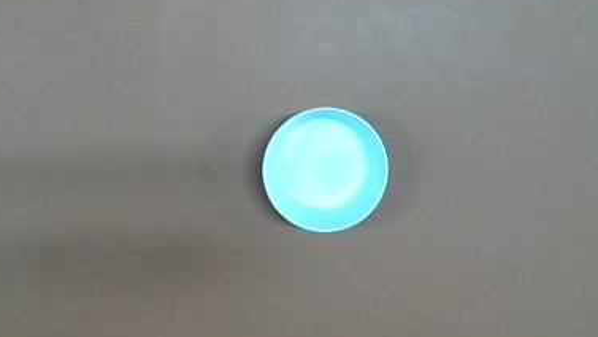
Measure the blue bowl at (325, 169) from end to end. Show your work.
Actual size ≈ 12.4 cm
Endpoints: (262, 170), (389, 170)
Apparent size = 389 - 262 = 127 px
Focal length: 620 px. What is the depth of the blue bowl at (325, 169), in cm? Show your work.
Depth = focal length × actual size / apparent size = 620 × 12.4 / 127 = 60.5 cm
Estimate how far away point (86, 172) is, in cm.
63.7
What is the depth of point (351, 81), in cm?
61.8
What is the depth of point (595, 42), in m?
0.606
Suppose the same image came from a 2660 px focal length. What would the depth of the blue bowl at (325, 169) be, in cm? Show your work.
Depth = focal length × actual size / apparent size = 2660 × 12.4 / 127 = 259.7 cm
